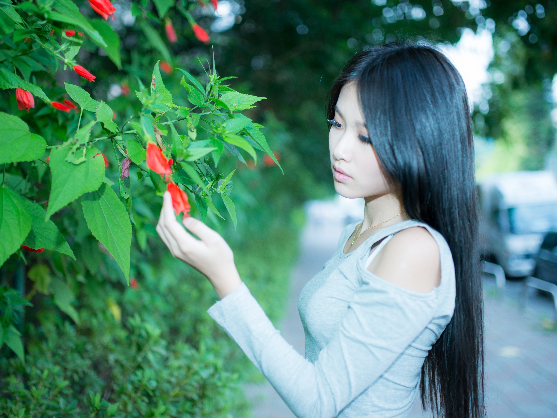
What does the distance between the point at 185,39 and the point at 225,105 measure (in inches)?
141

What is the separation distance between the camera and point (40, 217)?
0.87m

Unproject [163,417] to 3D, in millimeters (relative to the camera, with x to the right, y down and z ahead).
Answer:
(-414, 747, 1407)

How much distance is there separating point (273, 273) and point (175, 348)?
3.87 m

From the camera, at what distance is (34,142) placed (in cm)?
71

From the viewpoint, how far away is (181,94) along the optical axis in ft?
8.74

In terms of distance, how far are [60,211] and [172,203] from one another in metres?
1.19

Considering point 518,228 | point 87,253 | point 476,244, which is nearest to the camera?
point 476,244

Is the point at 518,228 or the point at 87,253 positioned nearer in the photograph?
the point at 87,253

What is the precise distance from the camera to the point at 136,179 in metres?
1.82

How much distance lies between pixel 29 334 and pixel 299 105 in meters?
5.18

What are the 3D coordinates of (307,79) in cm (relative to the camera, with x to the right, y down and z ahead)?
(40, -179, 552)

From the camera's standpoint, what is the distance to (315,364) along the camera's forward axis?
89cm

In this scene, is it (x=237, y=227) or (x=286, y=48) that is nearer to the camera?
(x=237, y=227)

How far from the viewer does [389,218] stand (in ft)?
3.75

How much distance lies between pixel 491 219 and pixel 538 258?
12.0ft

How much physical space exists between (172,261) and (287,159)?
588 cm

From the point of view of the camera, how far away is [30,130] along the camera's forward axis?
4.16 ft

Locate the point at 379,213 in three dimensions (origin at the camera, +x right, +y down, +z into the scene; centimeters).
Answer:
(30, 1, 117)

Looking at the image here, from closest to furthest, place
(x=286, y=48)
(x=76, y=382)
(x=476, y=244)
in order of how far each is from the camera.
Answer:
(x=476, y=244), (x=76, y=382), (x=286, y=48)

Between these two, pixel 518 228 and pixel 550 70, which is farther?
pixel 518 228

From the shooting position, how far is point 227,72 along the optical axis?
14.7 feet

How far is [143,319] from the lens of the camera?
2.64 metres
